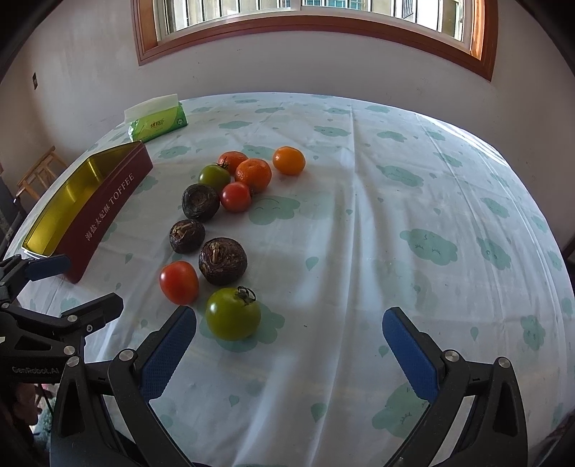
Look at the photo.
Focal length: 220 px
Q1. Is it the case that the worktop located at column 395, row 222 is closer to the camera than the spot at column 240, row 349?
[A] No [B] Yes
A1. A

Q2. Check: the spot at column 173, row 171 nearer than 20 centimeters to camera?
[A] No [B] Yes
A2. A

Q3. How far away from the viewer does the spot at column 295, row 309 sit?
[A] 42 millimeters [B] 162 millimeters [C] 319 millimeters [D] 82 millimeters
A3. B

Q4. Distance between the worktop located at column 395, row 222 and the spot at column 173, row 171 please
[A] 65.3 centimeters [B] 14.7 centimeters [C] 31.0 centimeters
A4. C

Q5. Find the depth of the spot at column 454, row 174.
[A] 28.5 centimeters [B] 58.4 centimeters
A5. A

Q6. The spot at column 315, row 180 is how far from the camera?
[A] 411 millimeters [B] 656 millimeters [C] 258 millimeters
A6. C

